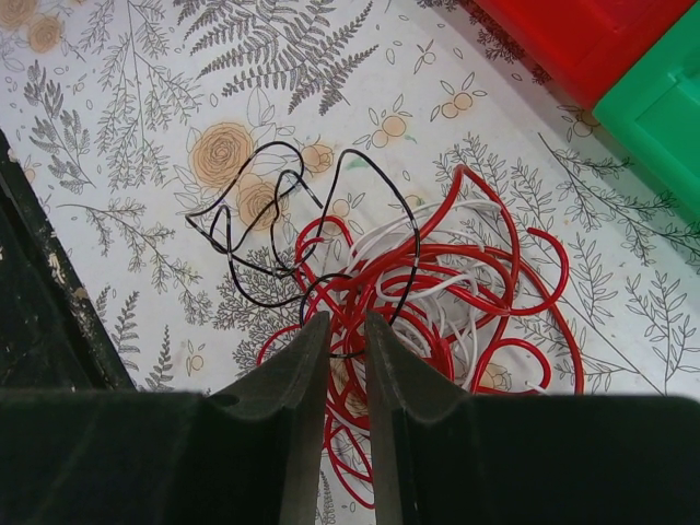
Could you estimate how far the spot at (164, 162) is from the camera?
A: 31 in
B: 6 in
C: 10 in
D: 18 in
C
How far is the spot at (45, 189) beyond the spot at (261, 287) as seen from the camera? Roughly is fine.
2 in.
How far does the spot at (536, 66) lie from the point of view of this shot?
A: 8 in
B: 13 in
A
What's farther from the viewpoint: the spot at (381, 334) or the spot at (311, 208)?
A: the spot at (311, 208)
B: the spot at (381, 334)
A
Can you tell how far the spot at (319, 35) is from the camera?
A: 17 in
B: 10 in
B
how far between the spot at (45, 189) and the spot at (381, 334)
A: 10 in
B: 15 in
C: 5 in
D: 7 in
A
